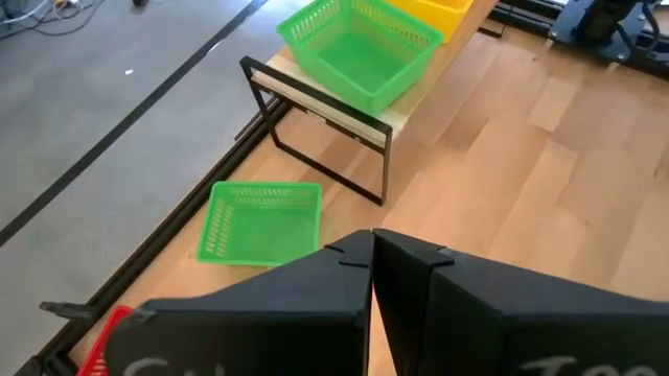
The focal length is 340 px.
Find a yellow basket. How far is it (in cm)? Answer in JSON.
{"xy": [444, 15], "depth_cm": 36.8}
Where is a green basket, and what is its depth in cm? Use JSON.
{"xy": [263, 214], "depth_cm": 50.7}
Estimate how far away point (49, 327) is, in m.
1.30
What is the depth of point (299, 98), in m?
0.40
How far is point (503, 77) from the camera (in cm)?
59.3
